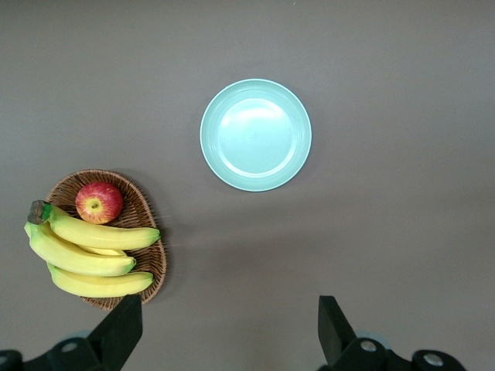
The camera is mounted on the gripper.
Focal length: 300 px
How far forward must the end effector still travel before its fingertips draw level with the plate seen at (255, 135)?
397 mm.
What would it take, sideways and vertically, for the arm to point at the plate seen at (255, 135)?
Right 20 mm, up 125 mm.
